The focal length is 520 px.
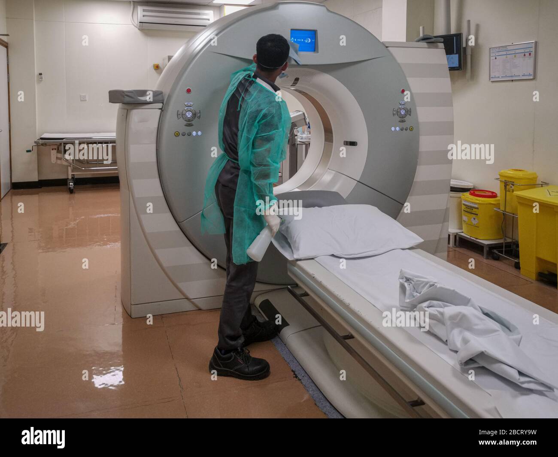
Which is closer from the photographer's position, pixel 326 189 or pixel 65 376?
pixel 65 376

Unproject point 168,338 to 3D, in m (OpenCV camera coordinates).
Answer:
(-0.52, 0.52, 2.45)

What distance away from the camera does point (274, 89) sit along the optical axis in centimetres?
208

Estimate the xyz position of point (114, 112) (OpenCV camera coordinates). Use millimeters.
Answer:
(-2102, -1484, 6688)

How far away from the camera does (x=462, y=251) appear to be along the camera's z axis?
401cm

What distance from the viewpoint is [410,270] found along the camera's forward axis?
208 cm

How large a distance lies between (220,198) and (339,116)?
987 mm

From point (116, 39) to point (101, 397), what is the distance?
569cm

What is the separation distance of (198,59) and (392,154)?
1.14m

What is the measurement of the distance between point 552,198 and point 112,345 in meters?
2.58

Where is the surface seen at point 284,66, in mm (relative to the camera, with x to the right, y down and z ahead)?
(23, -650, 2094)

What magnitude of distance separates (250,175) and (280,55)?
0.48 meters

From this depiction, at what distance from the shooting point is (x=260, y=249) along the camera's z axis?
2025mm

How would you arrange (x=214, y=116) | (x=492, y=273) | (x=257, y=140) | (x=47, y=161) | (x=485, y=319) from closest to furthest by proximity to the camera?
(x=485, y=319)
(x=257, y=140)
(x=214, y=116)
(x=492, y=273)
(x=47, y=161)

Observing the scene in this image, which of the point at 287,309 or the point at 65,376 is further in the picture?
the point at 287,309

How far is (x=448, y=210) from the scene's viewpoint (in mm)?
3057

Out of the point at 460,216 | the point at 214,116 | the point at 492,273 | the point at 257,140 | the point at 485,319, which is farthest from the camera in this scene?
the point at 460,216

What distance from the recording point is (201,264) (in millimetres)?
2656

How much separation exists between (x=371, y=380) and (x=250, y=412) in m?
0.45

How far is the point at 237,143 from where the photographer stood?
2082mm

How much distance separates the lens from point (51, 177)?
6445 millimetres

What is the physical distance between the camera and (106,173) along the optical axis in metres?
6.52

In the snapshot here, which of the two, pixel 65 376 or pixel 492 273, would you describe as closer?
pixel 65 376
